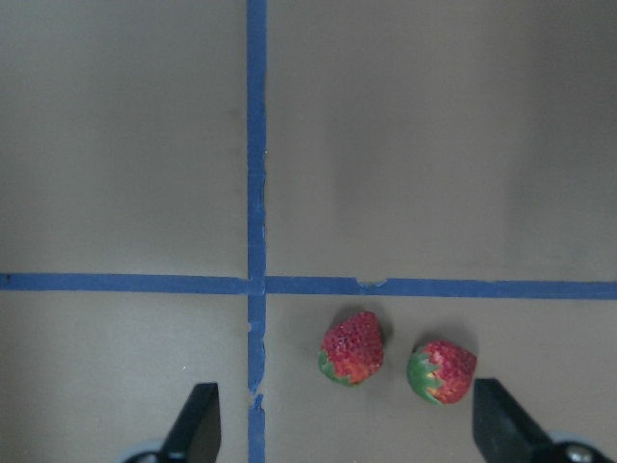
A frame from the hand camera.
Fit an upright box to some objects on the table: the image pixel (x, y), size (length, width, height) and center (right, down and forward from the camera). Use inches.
1. red strawberry: [352, 352]; [1.4, 1.1, 1.1]; [0.9, 2.3, 9.1] in

